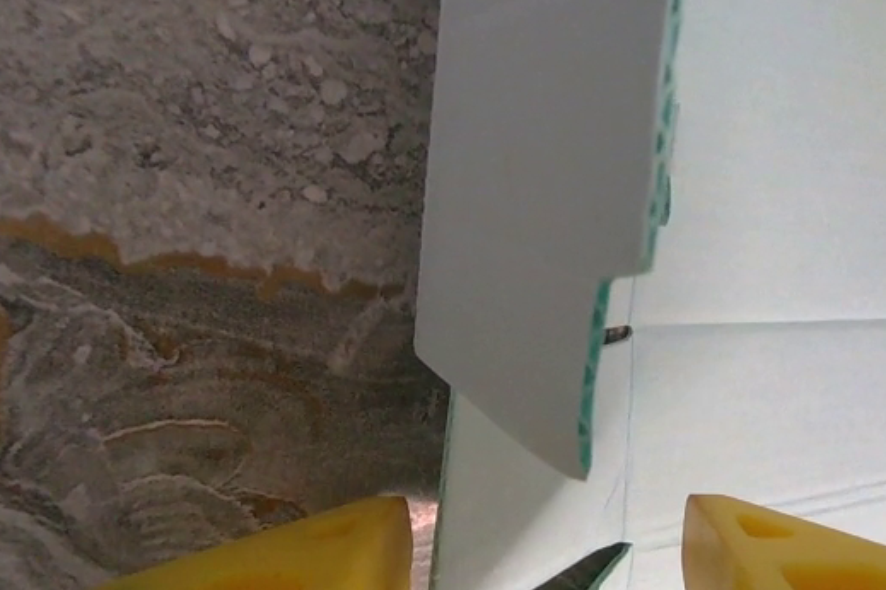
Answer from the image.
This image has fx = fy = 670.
Gripper needs to go left or right to reach the paper box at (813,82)? -> right
How far do you have to raise or lower the gripper, in its own frame, to point straight at the paper box? Use centimetres. Just the number. Count down as positive. -> -5.2
How far back from the lens is the paper box? Use centimetres. Just the number. -> 12.6
